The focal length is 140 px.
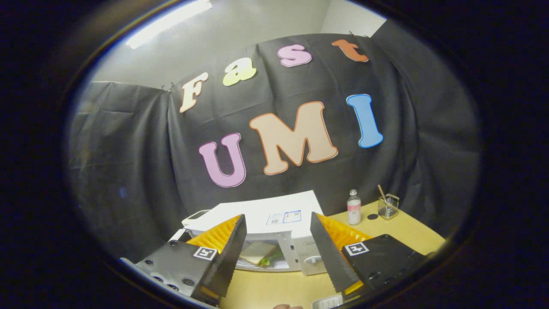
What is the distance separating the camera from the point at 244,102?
69.9 cm

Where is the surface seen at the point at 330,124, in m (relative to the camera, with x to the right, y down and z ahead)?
(0.266, -0.181, 0.609)

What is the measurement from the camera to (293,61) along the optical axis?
61.8 cm

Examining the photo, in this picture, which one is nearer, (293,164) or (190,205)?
(293,164)

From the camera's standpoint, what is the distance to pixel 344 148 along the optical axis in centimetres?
60.0

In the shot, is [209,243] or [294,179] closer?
[209,243]

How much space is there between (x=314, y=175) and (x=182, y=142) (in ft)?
2.82

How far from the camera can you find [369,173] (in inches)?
22.83

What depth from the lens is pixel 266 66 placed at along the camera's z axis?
2.134 feet

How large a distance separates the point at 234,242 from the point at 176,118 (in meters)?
1.06

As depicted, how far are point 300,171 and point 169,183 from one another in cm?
88.3

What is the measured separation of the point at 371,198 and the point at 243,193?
71.5 cm

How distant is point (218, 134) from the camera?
74.4cm

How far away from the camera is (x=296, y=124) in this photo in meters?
0.64

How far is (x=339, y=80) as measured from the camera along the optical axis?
0.58 meters

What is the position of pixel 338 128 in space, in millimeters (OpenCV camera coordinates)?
(306, -162, 602)

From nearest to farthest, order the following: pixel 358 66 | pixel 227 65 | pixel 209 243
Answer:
pixel 209 243
pixel 358 66
pixel 227 65
